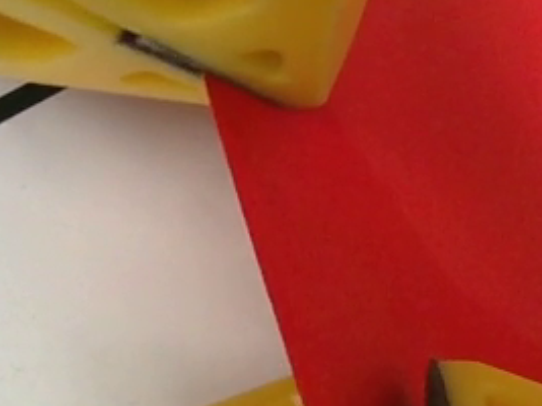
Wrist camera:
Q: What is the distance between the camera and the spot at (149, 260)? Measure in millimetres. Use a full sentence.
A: From the viewpoint of this photo, the spot at (149, 260) is 120 millimetres away.
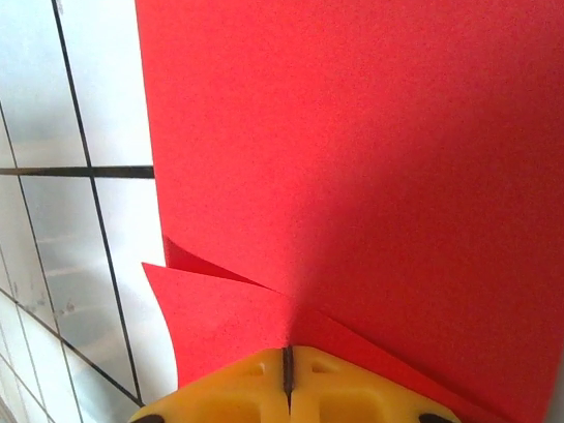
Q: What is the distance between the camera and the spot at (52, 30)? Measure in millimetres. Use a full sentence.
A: From the viewpoint of this photo, the spot at (52, 30) is 146 millimetres away.
